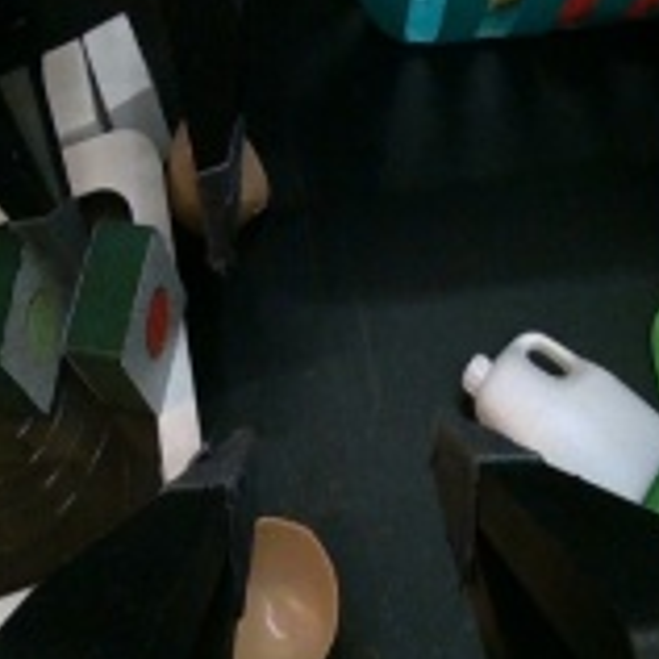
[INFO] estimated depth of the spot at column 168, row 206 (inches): 10.6
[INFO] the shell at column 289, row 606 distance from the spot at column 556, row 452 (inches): 4.0
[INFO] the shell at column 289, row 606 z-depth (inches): 8.9
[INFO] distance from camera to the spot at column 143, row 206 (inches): 10.5
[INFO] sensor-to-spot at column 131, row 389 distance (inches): 8.7
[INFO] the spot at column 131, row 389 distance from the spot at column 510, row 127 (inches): 7.6
